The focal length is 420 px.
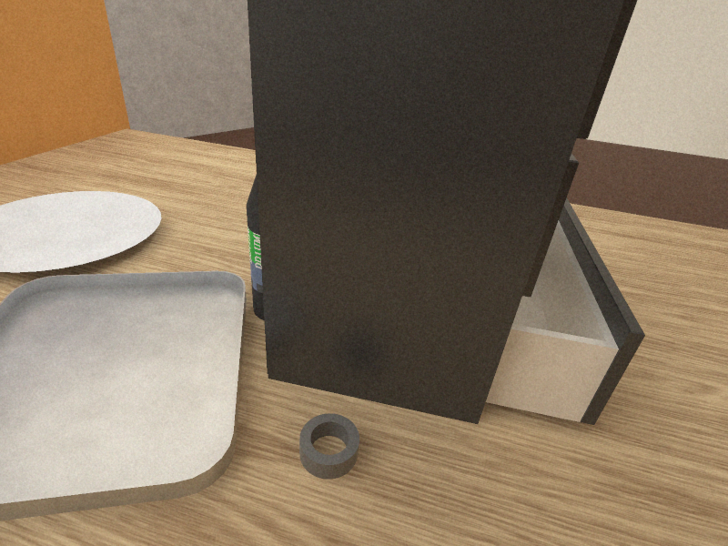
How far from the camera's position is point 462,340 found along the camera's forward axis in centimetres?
35.5

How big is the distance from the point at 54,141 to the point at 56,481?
0.898 m

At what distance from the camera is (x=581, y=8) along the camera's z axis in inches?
8.92

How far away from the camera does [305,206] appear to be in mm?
320

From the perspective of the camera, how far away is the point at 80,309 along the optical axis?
19.23 inches

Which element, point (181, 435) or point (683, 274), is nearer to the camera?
point (181, 435)

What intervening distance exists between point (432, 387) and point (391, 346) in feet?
0.190

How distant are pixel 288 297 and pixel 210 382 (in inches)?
5.07

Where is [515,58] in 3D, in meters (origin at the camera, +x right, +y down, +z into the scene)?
(0.088, -0.124, 0.244)

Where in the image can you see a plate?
(72, 228)

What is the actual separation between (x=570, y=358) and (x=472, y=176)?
193 mm

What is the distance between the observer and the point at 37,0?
0.849 m

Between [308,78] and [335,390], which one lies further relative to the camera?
[335,390]

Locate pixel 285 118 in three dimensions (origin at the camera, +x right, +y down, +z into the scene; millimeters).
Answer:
(-54, -106, 289)

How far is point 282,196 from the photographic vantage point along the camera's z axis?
0.320m

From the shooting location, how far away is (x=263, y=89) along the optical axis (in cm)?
28.2

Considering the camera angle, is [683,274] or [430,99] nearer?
[430,99]

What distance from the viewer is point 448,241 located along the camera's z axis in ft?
1.021

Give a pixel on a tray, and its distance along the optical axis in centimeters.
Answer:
(117, 389), 39.7 centimeters
